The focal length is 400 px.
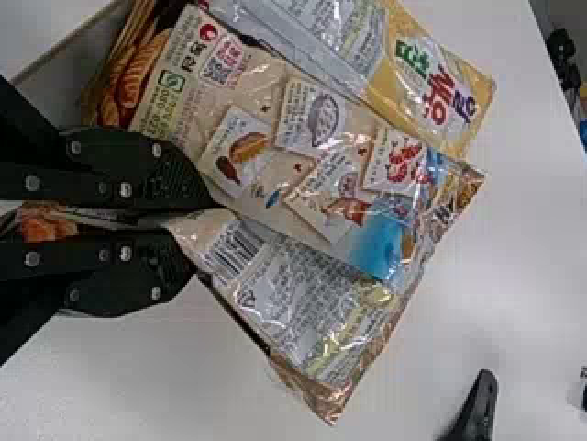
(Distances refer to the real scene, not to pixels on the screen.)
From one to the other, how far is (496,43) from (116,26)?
36.2 cm

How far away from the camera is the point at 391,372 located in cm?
36.0

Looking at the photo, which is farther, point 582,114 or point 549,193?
point 582,114

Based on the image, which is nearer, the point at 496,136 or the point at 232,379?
the point at 232,379

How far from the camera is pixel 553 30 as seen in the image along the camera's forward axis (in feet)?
6.02

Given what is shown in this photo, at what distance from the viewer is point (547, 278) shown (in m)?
0.51

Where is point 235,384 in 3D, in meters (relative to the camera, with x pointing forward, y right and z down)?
(0.279, -0.039, 0.113)

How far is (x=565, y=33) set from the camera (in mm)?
1795

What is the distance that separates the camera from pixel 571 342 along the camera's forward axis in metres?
0.56

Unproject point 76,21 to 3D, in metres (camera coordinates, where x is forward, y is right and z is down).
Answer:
(0.225, -0.117, -0.108)

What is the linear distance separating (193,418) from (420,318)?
22.1cm

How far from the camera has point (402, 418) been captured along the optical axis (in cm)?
37.0

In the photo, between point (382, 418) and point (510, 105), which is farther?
point (510, 105)

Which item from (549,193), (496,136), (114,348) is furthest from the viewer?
(549,193)

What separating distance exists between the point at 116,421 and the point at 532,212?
0.48 m

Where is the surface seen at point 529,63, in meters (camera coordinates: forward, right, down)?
(0.436, 0.273, -0.183)

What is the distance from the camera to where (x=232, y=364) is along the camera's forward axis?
0.911 feet

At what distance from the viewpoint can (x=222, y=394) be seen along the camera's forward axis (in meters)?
0.28

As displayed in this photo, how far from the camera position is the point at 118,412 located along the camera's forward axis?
240mm

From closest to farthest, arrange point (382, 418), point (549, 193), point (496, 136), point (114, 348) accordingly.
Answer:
point (114, 348)
point (382, 418)
point (496, 136)
point (549, 193)

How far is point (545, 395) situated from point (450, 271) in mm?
303

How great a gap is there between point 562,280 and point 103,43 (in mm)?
598

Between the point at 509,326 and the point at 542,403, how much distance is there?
16.0 centimetres
